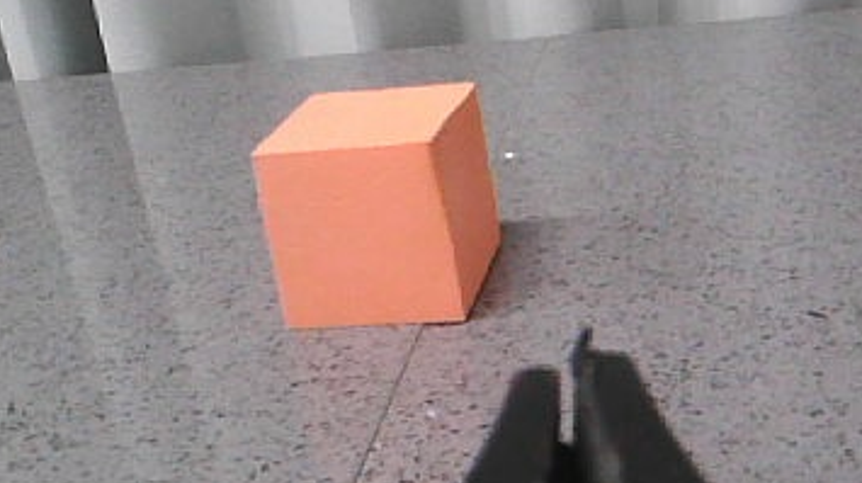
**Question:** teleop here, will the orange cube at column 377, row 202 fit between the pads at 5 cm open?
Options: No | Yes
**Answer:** No

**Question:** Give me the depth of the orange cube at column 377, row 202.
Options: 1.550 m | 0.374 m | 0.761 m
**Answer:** 0.374 m

